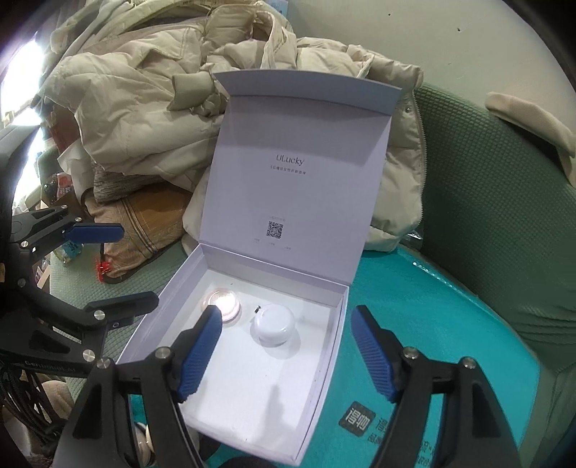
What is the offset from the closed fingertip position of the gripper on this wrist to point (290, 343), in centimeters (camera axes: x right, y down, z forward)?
(0.5, 8.3, 13.2)

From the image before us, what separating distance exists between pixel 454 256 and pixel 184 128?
20.32 inches

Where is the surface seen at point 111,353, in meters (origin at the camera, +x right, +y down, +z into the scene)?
(-0.256, 0.154, 0.223)

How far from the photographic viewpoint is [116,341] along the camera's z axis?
23.9 centimetres

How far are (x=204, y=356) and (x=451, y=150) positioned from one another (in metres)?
0.418

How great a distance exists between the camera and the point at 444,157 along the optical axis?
11.12 inches

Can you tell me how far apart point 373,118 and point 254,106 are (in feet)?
0.498

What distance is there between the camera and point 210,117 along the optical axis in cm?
28.1

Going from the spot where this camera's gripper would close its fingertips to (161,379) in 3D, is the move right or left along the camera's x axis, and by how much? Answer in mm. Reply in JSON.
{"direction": "left", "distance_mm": 42}

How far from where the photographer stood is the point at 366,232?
9.79 inches

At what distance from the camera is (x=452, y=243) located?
334 millimetres

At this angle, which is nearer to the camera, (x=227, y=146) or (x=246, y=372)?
(x=246, y=372)

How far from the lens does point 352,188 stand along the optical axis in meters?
0.242

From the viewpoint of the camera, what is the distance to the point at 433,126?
268 mm

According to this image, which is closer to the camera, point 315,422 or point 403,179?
point 315,422

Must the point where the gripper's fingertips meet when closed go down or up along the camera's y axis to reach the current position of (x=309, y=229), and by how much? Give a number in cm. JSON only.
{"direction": "up", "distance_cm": 6.0}

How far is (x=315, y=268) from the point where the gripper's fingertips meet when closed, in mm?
147

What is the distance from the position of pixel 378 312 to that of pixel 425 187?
9.42 inches

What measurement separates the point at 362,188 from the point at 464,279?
1.038ft

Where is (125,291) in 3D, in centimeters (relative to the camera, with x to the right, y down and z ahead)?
(-27.2, 7.3, 30.0)

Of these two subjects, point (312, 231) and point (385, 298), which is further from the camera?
point (385, 298)

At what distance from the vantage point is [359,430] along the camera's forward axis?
185 millimetres

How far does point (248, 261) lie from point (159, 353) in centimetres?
22.8

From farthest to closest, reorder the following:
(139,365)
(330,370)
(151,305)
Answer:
(330,370)
(151,305)
(139,365)

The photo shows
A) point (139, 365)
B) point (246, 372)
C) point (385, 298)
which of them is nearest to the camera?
point (139, 365)

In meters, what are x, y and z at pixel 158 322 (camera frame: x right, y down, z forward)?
(-0.162, 0.093, 0.237)

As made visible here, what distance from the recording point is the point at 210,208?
0.942ft
